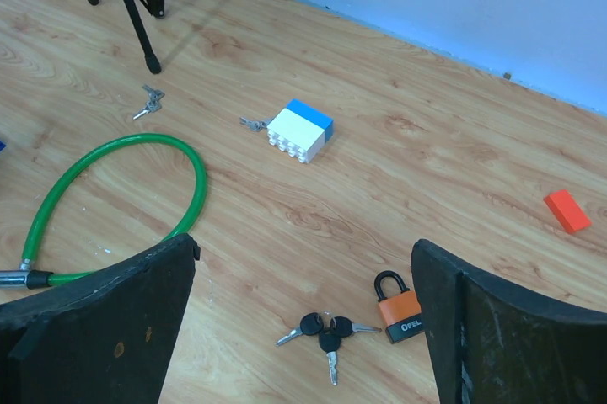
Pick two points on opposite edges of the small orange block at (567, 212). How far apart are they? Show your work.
Actual size ~ 5.3 cm
Opposite edges: (552, 192), (581, 230)
Size in pixels = sqrt((581 - 552)**2 + (230 - 192)**2) = 48 px
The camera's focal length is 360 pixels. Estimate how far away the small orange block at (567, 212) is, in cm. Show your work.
Distance from the camera = focal length * actual size / size in pixels = 360 * 5.3 / 48 = 39.8 cm
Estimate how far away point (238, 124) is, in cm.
50.4
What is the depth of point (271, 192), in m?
0.456
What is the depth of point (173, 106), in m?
0.521
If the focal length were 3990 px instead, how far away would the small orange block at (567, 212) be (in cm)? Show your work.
Distance from the camera = focal length * actual size / size in pixels = 3990 * 5.3 / 48 = 440.6 cm
